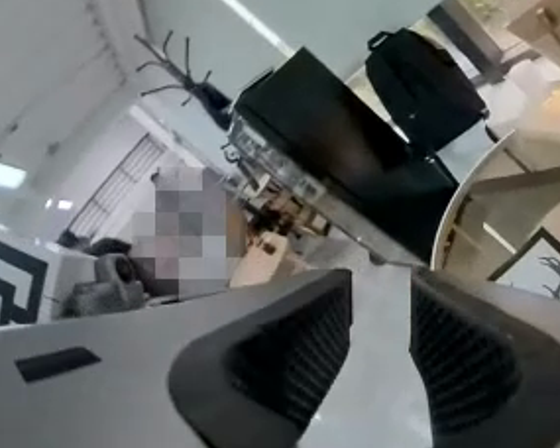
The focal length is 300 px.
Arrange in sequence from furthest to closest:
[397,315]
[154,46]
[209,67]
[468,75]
1. [154,46]
2. [209,67]
3. [397,315]
4. [468,75]

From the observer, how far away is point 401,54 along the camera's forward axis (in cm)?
90.4

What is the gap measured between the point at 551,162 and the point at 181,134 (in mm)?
5200

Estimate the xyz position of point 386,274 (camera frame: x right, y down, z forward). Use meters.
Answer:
(0.591, 0.312, 1.704)

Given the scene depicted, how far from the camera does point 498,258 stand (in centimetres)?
69.2

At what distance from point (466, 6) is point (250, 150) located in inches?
42.93

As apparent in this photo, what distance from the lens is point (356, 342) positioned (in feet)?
5.30

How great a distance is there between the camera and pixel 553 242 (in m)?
0.38

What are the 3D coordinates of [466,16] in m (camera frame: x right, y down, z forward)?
(0.662, -0.741, 0.753)

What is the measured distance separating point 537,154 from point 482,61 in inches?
21.56

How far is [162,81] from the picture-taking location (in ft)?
11.59

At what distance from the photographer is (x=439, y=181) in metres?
1.25

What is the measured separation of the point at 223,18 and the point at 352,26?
1.05 metres

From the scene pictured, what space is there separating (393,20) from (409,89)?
0.29 m

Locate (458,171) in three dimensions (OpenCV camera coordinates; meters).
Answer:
(0.783, -0.195, 1.151)

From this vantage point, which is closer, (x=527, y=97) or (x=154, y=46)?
(x=527, y=97)

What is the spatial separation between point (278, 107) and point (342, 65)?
575 mm

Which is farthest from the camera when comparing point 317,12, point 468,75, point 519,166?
point 317,12

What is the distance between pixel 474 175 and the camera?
0.68 m

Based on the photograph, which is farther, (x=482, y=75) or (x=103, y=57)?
(x=103, y=57)

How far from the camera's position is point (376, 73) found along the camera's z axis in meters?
1.02

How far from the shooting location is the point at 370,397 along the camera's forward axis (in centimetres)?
129.0

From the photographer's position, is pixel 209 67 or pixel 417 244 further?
pixel 209 67
